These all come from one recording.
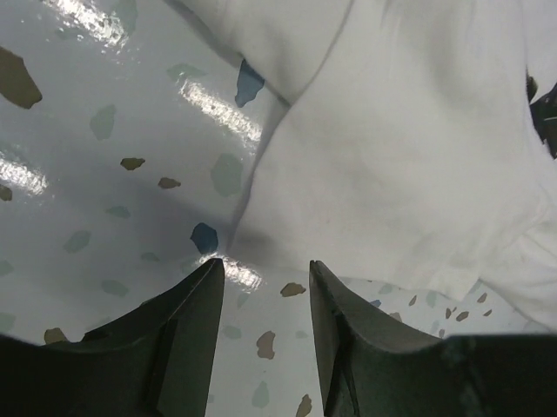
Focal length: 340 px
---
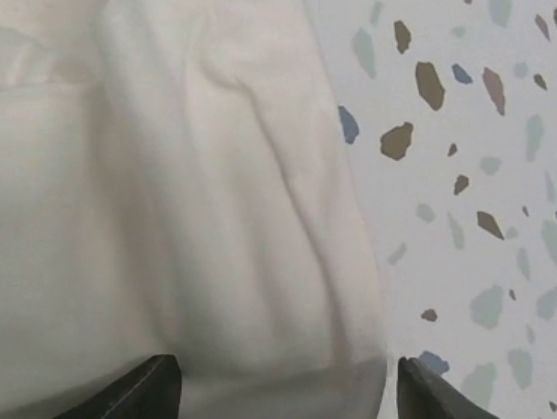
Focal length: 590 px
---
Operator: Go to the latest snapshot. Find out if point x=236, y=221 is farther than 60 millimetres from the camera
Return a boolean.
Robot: true
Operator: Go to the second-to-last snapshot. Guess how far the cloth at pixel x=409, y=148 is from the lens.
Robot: approx. 185 millimetres
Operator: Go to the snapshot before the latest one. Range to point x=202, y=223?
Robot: approx. 156 millimetres
